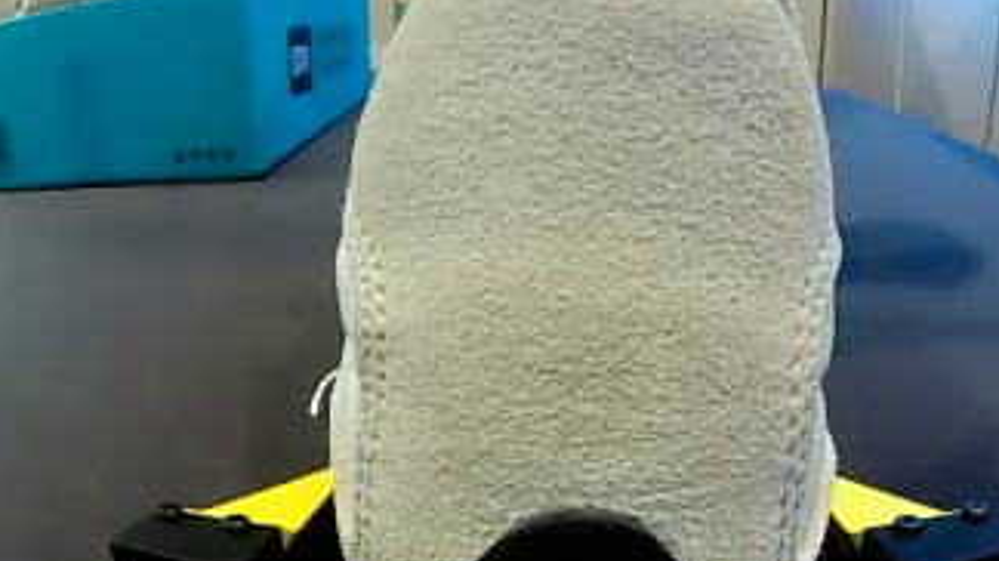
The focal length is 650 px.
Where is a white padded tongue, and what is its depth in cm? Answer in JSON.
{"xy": [587, 260], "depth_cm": 7.2}
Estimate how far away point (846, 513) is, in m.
0.089
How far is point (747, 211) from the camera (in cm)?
7.5
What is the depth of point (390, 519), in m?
0.073
